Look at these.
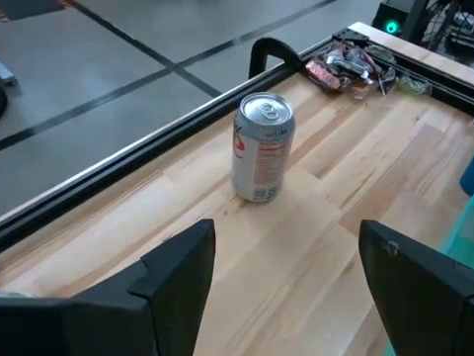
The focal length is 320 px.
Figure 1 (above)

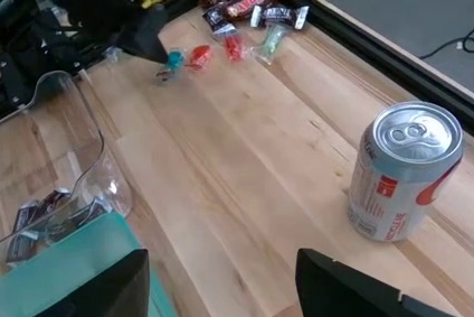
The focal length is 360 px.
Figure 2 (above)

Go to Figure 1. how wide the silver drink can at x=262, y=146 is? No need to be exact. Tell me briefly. About 6 centimeters across.
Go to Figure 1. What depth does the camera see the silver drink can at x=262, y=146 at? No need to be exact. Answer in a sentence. That's 33 centimeters.
